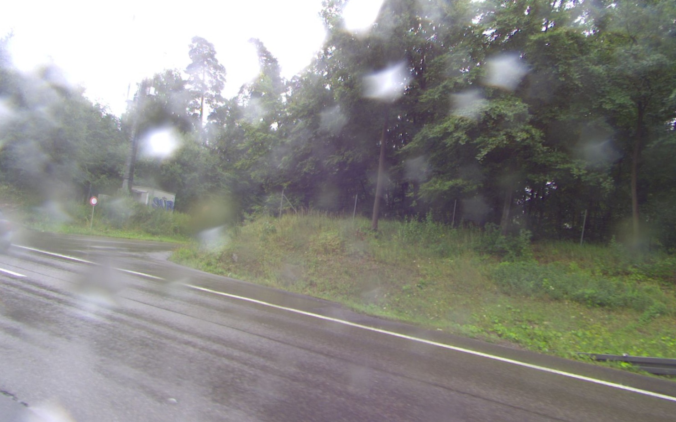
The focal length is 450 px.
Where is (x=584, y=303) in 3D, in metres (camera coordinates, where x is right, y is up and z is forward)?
(6.75, -2.44, 12.30)

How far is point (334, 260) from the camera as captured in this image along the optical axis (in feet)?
54.2

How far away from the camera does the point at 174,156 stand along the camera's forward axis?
4813 cm

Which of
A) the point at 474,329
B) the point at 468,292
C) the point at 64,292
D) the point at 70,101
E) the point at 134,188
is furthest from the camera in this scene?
the point at 134,188

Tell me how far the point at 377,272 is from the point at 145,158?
40556mm

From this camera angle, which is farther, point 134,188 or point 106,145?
point 106,145

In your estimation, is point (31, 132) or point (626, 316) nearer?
point (626, 316)

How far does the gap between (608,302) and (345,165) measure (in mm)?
15249

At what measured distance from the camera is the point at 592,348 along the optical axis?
32.8 feet

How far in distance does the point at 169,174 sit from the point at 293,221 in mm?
30496

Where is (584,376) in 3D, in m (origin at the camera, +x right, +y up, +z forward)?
(5.36, -3.45, 9.63)

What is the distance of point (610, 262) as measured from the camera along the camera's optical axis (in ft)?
47.3

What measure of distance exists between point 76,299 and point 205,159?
147 ft

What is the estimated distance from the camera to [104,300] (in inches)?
323

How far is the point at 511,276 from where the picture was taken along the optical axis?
13833 mm

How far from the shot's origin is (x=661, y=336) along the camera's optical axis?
34.7 feet

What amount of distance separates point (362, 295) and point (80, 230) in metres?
25.7

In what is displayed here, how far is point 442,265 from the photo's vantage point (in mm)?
15143

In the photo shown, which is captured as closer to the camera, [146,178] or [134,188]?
[134,188]

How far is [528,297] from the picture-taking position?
510 inches

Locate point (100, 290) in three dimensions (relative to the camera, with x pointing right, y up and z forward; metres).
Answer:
(-4.77, -1.53, 8.85)

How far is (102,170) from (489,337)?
49.6m

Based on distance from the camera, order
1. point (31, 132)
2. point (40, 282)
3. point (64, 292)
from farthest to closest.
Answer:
point (31, 132) → point (40, 282) → point (64, 292)
